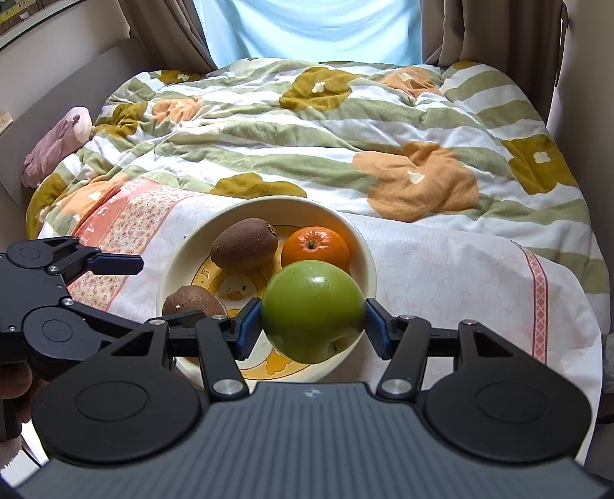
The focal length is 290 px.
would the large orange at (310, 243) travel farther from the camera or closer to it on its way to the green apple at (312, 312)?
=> closer
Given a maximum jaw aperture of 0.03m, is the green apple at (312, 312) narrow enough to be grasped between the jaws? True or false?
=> false
